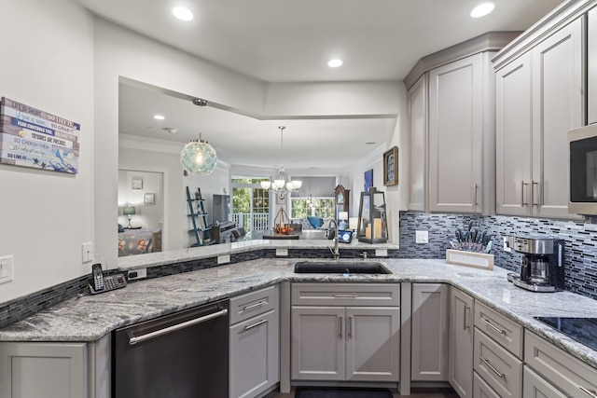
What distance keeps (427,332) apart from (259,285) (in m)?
1.28

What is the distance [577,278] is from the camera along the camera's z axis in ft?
5.57

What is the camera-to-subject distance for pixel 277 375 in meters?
2.15

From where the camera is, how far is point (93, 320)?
4.33 feet

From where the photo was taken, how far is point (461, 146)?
2143mm

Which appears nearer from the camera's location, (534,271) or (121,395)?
(121,395)

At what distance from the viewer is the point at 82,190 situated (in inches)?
65.9

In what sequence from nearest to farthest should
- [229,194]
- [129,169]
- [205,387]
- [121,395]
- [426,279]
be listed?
[121,395] → [205,387] → [426,279] → [129,169] → [229,194]

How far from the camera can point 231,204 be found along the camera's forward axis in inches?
373

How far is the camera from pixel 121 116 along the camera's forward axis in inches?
150

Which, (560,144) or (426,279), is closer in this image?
(560,144)

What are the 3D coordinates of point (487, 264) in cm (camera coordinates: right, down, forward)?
(147, 51, 226)

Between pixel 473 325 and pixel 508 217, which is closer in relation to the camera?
pixel 473 325

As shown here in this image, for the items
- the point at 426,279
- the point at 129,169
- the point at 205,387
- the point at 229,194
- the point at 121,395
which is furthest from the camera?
the point at 229,194

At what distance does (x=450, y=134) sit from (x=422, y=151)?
0.80ft

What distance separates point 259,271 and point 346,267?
774 millimetres

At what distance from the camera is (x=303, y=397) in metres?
2.13

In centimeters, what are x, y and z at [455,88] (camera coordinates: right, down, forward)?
(118, -83, 218)

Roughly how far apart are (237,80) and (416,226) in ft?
6.89

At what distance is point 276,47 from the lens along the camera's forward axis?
6.97 feet

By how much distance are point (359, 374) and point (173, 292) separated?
1479 mm

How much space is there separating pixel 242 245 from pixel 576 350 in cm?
228

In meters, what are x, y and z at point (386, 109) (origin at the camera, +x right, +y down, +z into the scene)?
(0.83, -0.85, 2.74)
